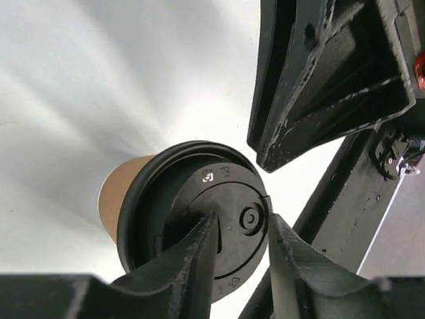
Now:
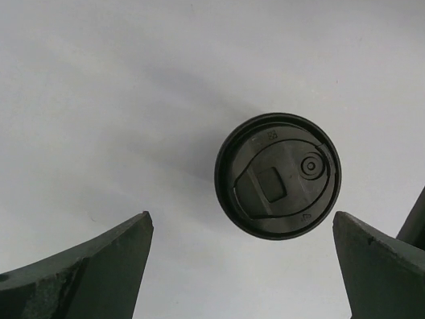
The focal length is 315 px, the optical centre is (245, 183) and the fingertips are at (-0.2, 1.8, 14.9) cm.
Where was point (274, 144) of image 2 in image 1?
[224, 184]
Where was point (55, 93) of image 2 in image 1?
out of view
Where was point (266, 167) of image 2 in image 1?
[209, 210]
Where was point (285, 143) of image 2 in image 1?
[234, 186]
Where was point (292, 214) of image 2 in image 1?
[221, 276]
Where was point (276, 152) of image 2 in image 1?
[223, 195]
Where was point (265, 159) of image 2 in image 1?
[210, 199]
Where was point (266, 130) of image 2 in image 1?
[219, 164]
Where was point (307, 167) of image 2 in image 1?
[246, 219]
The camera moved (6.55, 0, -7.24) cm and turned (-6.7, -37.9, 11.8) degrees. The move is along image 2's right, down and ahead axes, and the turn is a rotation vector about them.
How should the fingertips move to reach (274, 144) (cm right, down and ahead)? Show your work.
Same point in image 1: (224, 184)
Lens distortion: small
With the camera's turn undone = (224, 184) rotated by (6.7, 37.9, -11.8) degrees = (454, 122)
Disparity in x = 454 - 274 = 180 px
Pixels from centre = 454 - 245 = 209 px
Depth = (focal length × move right - pixels from centre × move ahead) / disparity = (315 × 6.55 - 209 × (-7.24)) / 180 = (2063.25 - (-1513.16)) / 180 = 3576.41 / 180 = 19.9 cm
Right of the camera = (x - centre x) × depth / focal length = (274 - 245) × 19.9 / 315 = 1.8 cm
Down from the camera = (y - centre y) × depth / focal length = (144 - 183) × 19.9 / 315 = -2.5 cm
Offset = (right, down, depth) - fingertips = (1.8, -2.5, 19.9) - (-0.2, 1.8, 14.9) = (2.0, -4.3, 5.0) cm
Would closing now pinch that exact spot? no
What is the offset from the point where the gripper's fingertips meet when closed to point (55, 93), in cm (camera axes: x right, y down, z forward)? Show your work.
Same point in image 1: out of view, so can't triangulate
Depth by eye ≈ 28.2 cm
Right of the camera = (x - centre x) × depth / focal length = (55 - 245) × 28.2 / 315 = -17.0 cm
Down from the camera = (y - centre y) × depth / focal length = (93 - 183) × 28.2 / 315 = -8.1 cm
Offset = (right, down, depth) - fingertips = (-17.0, -8.1, 28.2) - (-0.2, 1.8, 14.9) = (-16.8, -9.9, 13.3) cm
Would closing now pinch that exact spot? no
